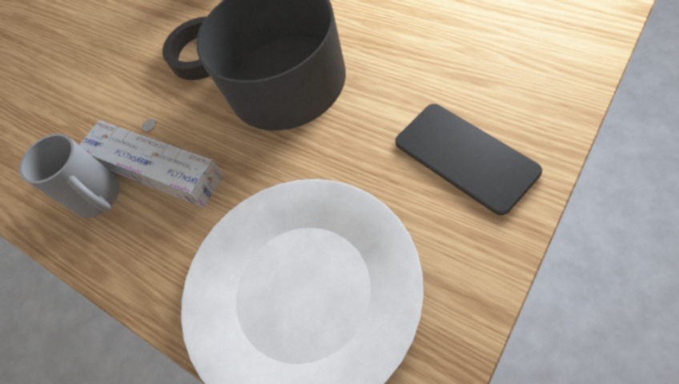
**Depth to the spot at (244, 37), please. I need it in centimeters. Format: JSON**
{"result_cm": 65.6}

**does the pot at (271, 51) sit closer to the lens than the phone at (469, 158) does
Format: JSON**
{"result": false}

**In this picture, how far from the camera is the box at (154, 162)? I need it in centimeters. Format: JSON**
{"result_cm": 57.3}

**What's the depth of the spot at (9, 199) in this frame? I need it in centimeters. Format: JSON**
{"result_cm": 64.0}

